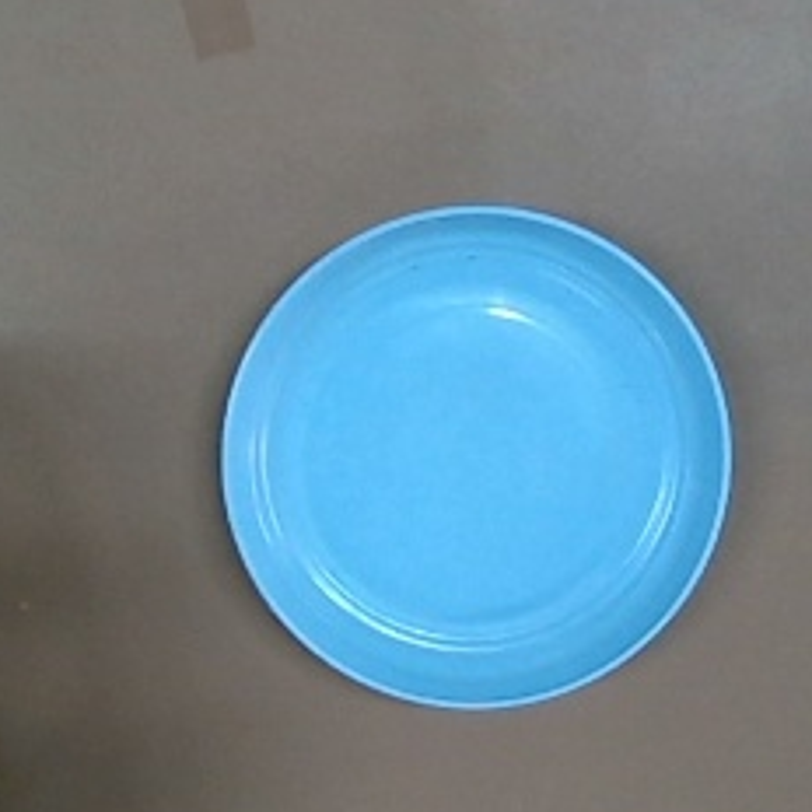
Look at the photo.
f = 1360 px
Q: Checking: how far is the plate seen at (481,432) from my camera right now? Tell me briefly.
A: Roughly 545 mm from the viewpoint.
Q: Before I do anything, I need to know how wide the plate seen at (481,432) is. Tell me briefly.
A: Around 199 mm, I'd say.
